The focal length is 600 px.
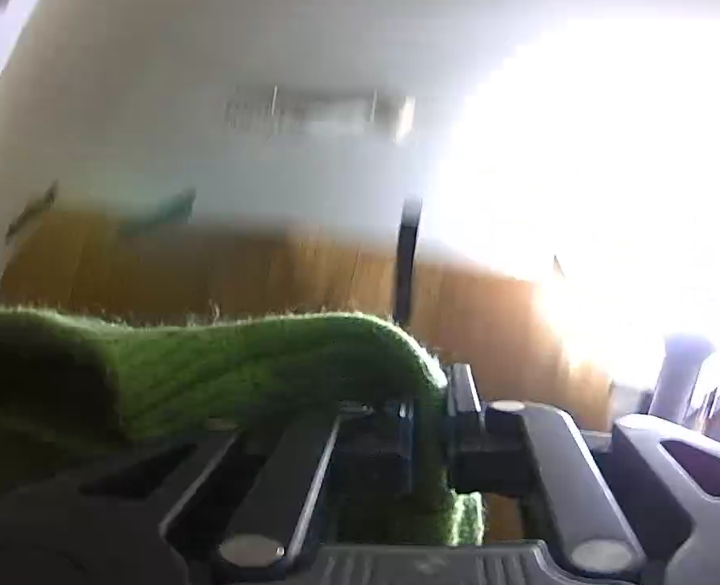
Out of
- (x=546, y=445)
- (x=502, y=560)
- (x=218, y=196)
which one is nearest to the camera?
(x=502, y=560)

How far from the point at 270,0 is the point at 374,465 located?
0.833 meters

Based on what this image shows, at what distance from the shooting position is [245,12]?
0.788 meters

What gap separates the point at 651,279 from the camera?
585 millimetres

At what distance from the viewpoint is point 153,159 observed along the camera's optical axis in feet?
2.469

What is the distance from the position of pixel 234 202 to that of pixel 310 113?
14.6cm

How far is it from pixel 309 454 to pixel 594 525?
0.042m

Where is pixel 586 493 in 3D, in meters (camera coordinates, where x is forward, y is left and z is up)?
(0.069, -0.028, -0.026)

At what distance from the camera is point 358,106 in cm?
70.7

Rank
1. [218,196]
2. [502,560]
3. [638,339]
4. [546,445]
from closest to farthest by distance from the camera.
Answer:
[502,560]
[546,445]
[638,339]
[218,196]

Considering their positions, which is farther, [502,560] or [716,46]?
[716,46]

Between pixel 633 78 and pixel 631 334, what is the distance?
31.8cm

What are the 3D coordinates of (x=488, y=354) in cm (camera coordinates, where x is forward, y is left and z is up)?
(60.9, -13.3, -6.5)

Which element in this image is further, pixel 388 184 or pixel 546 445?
pixel 388 184

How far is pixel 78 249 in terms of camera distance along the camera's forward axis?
73.5 cm

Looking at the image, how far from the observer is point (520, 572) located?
0.056 m

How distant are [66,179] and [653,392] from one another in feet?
2.659

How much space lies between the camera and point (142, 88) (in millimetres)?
791

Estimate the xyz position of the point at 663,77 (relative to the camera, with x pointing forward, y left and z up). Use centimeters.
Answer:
(63.2, -37.1, 26.5)

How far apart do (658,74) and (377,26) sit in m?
0.371

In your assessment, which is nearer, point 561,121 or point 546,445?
point 546,445

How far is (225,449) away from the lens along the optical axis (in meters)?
0.086

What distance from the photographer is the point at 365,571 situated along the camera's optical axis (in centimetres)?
5.8
